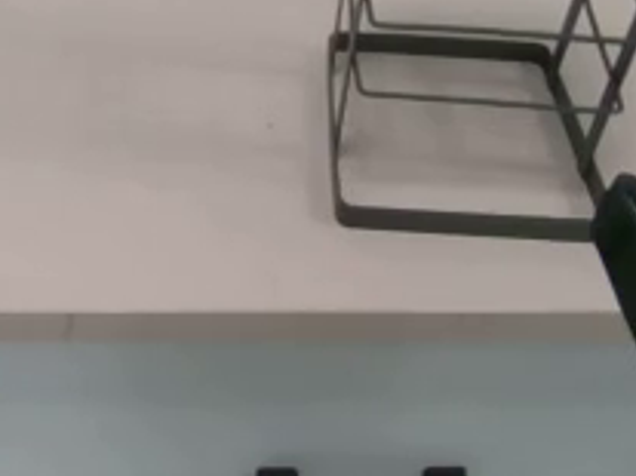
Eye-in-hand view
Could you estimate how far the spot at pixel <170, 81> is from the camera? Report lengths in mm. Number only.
523

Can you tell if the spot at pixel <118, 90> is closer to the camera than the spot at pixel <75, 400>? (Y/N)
N.

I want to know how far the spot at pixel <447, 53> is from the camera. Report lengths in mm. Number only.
564

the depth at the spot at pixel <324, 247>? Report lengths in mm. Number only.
435

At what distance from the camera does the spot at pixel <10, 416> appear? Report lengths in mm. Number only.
441

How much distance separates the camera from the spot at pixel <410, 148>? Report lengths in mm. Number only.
493

